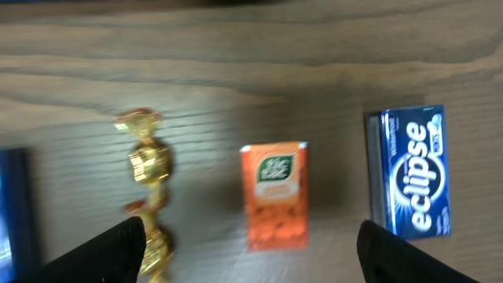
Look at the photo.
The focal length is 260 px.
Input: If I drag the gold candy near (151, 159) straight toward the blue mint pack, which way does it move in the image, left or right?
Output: right
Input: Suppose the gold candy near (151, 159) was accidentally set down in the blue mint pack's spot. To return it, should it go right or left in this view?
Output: left
